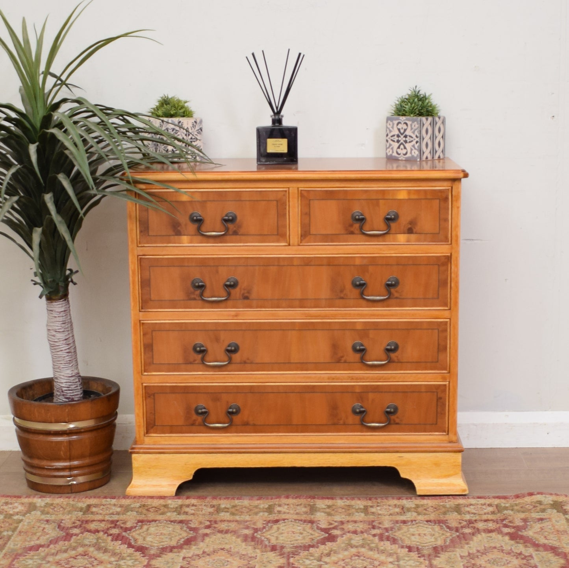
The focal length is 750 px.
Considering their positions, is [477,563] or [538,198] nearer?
[477,563]

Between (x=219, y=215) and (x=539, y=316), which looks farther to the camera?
(x=539, y=316)

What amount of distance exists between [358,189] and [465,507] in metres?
0.98

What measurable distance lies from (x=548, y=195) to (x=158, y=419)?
1.51 m

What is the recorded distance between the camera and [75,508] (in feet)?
7.25

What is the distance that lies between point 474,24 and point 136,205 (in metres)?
1.29

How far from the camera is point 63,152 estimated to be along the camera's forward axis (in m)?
2.11

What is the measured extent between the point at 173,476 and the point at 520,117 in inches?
64.8

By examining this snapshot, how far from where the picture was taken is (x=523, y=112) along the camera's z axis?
2.53m

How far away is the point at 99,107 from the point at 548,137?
1.48 metres

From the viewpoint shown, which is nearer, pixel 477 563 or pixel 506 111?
pixel 477 563

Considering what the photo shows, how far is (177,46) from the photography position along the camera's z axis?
253cm

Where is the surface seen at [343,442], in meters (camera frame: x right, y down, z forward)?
(0.18, 0.48, 2.26)

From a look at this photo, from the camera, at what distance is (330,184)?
7.00ft

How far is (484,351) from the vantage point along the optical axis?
2672mm

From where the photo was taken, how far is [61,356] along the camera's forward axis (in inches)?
91.7

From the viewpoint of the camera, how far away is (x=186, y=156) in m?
2.21

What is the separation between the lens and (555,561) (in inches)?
74.3

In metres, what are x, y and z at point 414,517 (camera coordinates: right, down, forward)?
(0.37, 0.66, 2.12)

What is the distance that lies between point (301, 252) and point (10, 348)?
1.21m

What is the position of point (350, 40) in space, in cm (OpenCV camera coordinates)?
(22, -82, 251)
